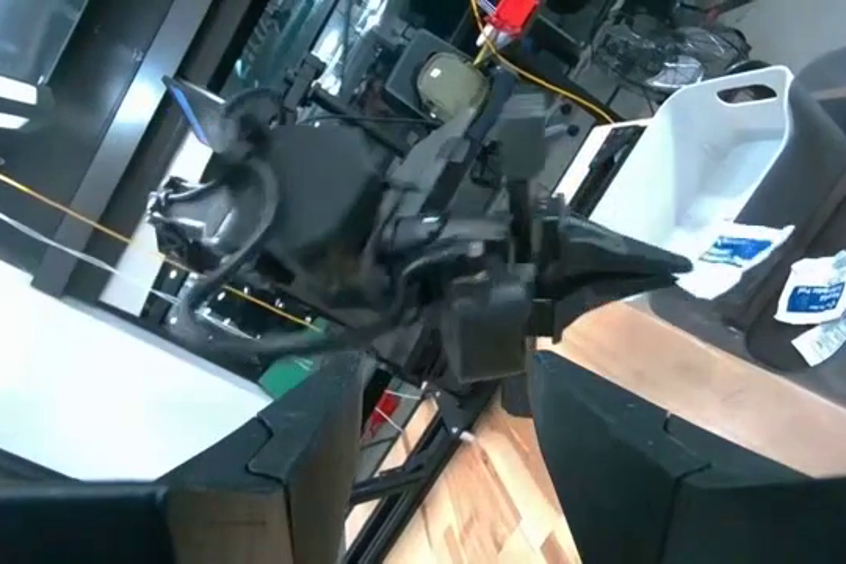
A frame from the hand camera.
what sideways move puts the gripper in line with the blue-and-white packet at column 813, row 300? -> 25.2 cm to the right
How far forward must the end effector still travel before its fingertips draw level with the blue-and-white packet at column 813, row 300? -> approximately 20.2 cm
